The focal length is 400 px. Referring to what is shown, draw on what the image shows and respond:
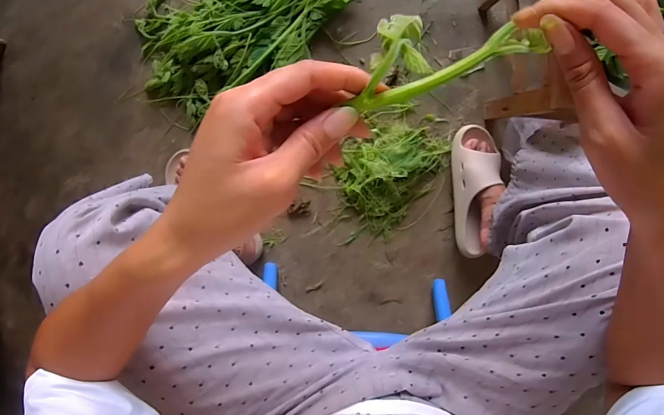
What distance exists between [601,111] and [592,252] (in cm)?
21.5

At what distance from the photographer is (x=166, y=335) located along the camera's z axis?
1.107 feet

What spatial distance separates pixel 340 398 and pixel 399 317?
43.0 centimetres

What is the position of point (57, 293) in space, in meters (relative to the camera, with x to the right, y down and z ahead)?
(-0.242, 0.075, 0.280)

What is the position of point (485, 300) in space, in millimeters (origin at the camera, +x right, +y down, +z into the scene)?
(176, 108, 424)

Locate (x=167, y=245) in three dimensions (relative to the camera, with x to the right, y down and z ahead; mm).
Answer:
(-85, 20, 191)

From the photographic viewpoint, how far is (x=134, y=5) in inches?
26.59

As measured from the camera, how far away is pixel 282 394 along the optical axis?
1.331 ft

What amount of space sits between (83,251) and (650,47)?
413mm

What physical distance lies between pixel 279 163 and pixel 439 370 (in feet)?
1.09

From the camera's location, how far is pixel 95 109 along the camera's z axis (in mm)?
714

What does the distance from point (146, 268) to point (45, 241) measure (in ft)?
0.65

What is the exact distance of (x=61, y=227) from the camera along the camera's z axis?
0.30 metres

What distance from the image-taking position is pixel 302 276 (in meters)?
0.79

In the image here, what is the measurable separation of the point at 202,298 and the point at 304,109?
0.25 m

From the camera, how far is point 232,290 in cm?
42.6

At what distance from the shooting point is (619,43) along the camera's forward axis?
0.409 feet

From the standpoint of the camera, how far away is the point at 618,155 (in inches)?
5.49
